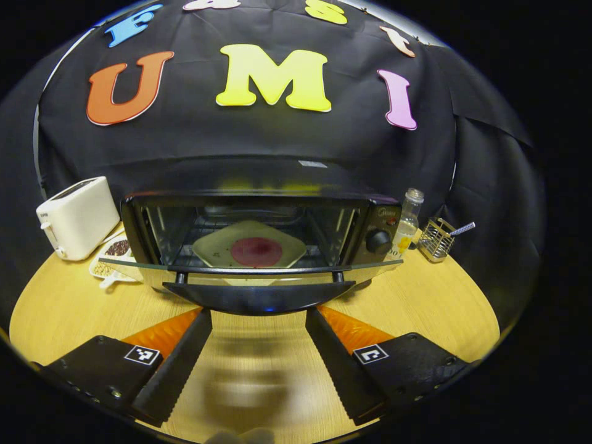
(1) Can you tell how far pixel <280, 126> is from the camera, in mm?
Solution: Somewhere near 471 millimeters.
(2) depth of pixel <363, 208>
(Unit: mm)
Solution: About 202 millimeters from the camera.
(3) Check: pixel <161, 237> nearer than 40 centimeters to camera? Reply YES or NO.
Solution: YES
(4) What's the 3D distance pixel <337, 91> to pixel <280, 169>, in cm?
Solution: About 44.1 centimeters, straight-line.
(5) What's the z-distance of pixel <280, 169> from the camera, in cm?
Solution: It's 26.9 centimeters away.
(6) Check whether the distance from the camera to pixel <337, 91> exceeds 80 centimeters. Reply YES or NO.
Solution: NO
